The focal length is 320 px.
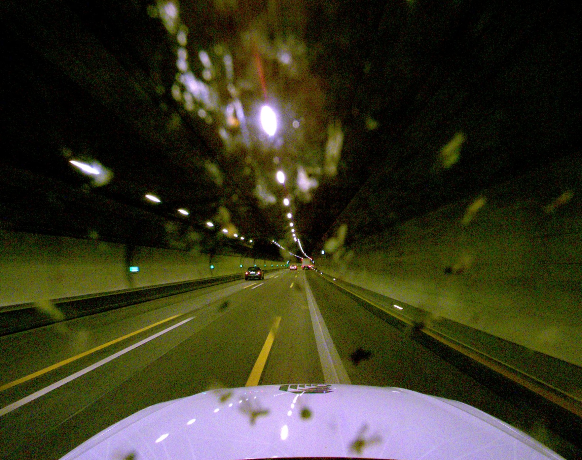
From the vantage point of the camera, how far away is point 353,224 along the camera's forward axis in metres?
20.3

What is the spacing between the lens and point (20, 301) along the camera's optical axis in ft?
43.6

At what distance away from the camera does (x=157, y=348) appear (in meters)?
5.94

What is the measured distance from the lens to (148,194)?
16.0 metres

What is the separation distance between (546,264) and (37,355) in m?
8.88

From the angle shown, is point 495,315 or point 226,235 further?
point 226,235

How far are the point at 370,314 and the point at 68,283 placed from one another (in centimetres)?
1517

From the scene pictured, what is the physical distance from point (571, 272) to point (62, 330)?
407 inches

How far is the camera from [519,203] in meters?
5.77

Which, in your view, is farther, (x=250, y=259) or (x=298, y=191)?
(x=250, y=259)

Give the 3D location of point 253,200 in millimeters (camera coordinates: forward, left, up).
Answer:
(19000, 2159, 1624)

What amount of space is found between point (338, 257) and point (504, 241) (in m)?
28.0

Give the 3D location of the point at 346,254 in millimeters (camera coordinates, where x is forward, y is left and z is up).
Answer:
(27761, -4865, -2117)

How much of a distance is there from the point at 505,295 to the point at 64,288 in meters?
18.3

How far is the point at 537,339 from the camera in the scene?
4.85 meters

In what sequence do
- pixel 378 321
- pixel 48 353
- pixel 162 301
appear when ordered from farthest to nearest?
pixel 162 301 > pixel 378 321 > pixel 48 353

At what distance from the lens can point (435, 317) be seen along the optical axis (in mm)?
8144

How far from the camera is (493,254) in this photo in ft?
21.6

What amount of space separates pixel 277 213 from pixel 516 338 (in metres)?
18.8

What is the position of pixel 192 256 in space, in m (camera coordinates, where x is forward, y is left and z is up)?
(34.63, 10.56, -2.90)

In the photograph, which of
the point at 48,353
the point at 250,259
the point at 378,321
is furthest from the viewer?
the point at 250,259

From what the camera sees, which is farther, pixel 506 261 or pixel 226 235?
pixel 226 235

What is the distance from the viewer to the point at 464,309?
23.8 ft
